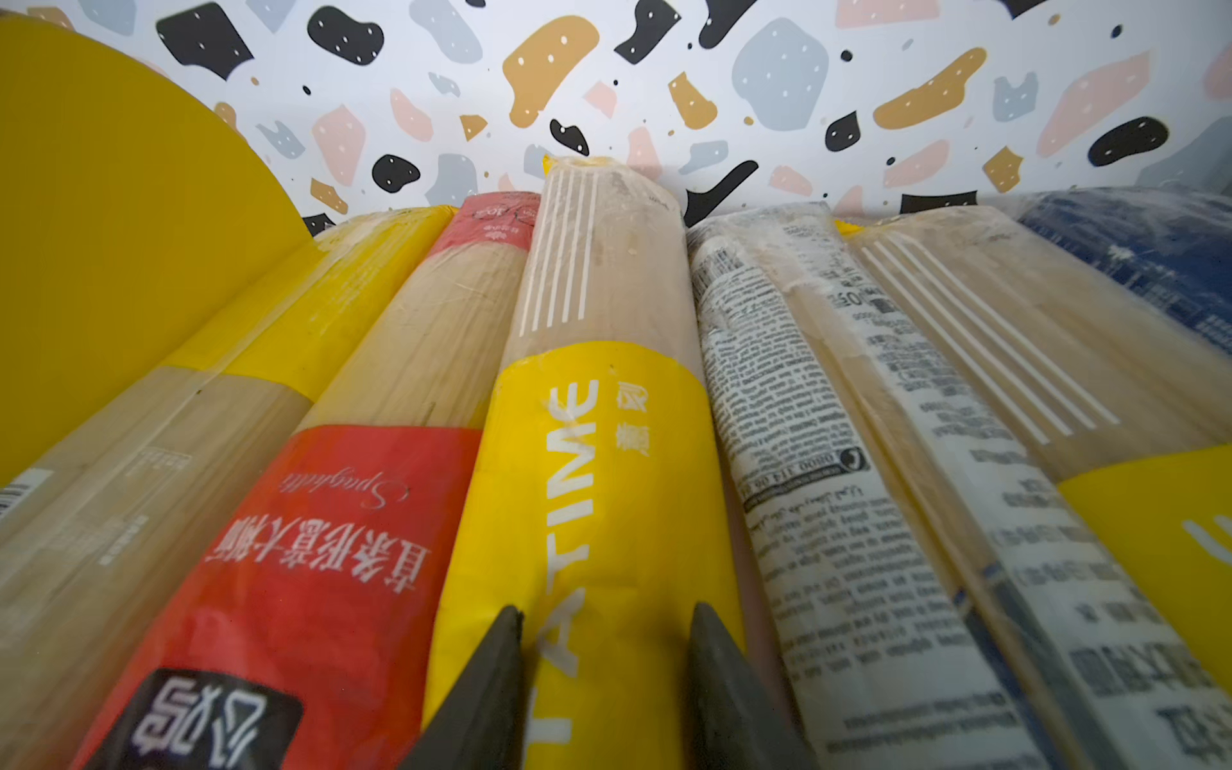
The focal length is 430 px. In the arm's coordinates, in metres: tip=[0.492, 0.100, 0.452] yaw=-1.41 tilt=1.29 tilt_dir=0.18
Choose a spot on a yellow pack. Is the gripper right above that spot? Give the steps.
Yellow pack: at (586, 480)
Going straight down, the gripper lands at: (602, 629)
Offset right in the image ≈ -0.002 m
Offset up in the image ≈ 0.023 m
Image right, in the arm's axes = (cos(yaw), sin(yaw)) = (cos(-1.41), sin(-1.41)) = (0.160, -0.987)
Image up, in the arm's axes = (-sin(yaw), cos(yaw)) = (0.987, 0.160)
Move = offset right × image right + offset up × image up = -0.002 × (0.160, -0.987) + 0.023 × (0.987, 0.160) = (0.022, 0.006) m
Target = tip + move = (0.492, 0.100) + (0.022, 0.006) = (0.514, 0.106) m
Length of the move = √(0.022² + 0.006²) = 0.023 m
Lined up (within 0.02 m)? 0.023 ≥ 0.02, so no
